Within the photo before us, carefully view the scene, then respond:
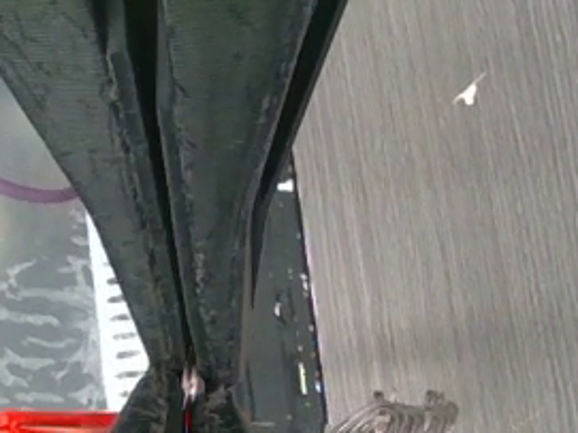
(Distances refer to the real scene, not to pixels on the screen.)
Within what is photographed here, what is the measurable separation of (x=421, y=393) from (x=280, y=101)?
41.3cm

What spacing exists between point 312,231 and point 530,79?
5.52 inches

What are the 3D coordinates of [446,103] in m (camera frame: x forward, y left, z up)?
(0.515, -0.084, 0.060)

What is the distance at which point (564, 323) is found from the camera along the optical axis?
48.8 centimetres

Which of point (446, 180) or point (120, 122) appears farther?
point (446, 180)

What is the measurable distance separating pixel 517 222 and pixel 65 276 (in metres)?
0.260

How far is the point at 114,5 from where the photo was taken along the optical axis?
98 millimetres

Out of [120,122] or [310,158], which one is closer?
[120,122]

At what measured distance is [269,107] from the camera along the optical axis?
10.6 cm

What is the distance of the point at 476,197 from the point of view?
0.506 metres

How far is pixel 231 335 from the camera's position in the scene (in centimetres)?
13.8

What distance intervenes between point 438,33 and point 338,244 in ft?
0.417

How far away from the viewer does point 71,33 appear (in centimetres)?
9.8

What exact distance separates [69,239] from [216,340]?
1.407 feet

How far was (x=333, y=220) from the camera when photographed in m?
0.520

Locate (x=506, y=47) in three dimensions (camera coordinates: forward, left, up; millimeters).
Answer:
(512, -115, 89)

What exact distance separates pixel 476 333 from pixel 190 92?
415 millimetres

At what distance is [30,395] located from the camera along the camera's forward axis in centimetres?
54.1

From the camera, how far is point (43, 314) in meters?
0.546

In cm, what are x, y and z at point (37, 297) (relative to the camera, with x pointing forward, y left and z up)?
(54.8, 15.3, -4.9)
